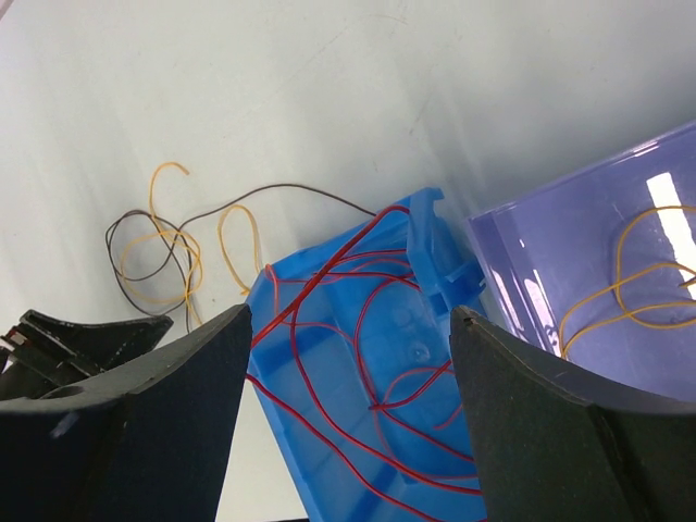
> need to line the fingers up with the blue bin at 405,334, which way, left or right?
I'd say right.
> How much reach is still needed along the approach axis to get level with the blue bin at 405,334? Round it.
4 inches along the approach axis.
